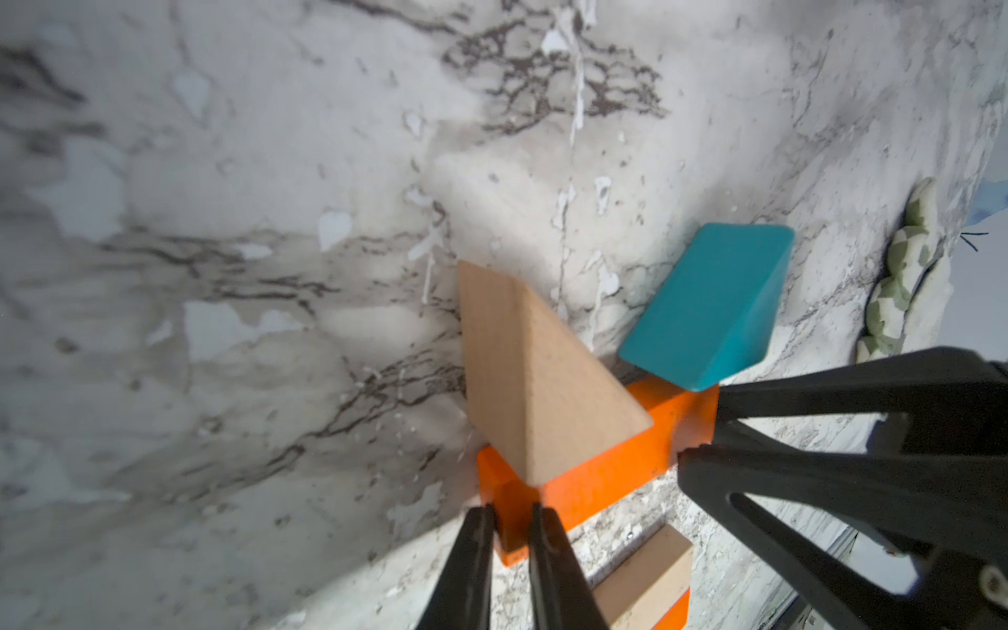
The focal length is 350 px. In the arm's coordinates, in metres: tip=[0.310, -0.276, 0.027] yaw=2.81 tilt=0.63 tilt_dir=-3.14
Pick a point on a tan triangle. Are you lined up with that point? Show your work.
Tan triangle: at (534, 376)
Spot straight below the gripper: (508, 521)
Error right in the picture ~ -0.006 m, after correcting for the viewing angle (in raw pixels, the point is right of the landing spot)
Error up in the picture ~ 0.048 m
Picture right, in the arm's axes = (cos(yaw), sin(yaw)) = (cos(2.81), sin(2.81)) = (-0.946, 0.326)
Picture up, in the arm's axes = (-sin(yaw), cos(yaw)) = (-0.326, -0.946)
Move = error right * picture right + error up * picture up = -0.006 * (-0.946, 0.326) + 0.048 * (-0.326, -0.946) = (-0.010, -0.047) m
Target = tip + move = (0.310, -0.276) + (-0.010, -0.047) = (0.300, -0.323) m
Distance to move = sqrt((-0.010)**2 + (-0.047)**2) = 0.048 m
Lined up (within 0.02 m)? 0.048 >= 0.02, so no
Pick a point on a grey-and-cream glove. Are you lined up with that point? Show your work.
Grey-and-cream glove: at (899, 284)
Spot straight below the gripper: (508, 521)
Error right in the picture ~ 0.360 m
Error up in the picture ~ 0.026 m
Picture right, in the arm's axes = (cos(yaw), sin(yaw)) = (cos(2.81), sin(2.81)) = (-0.946, 0.326)
Picture up, in the arm's axes = (-sin(yaw), cos(yaw)) = (-0.326, -0.946)
Move = error right * picture right + error up * picture up = 0.360 * (-0.946, 0.326) + 0.026 * (-0.326, -0.946) = (-0.349, 0.093) m
Target = tip + move = (0.310, -0.276) + (-0.349, 0.093) = (-0.039, -0.183) m
Distance to move = sqrt((-0.349)**2 + 0.093**2) = 0.361 m
Lined up (within 0.02 m)? 0.361 >= 0.02, so no
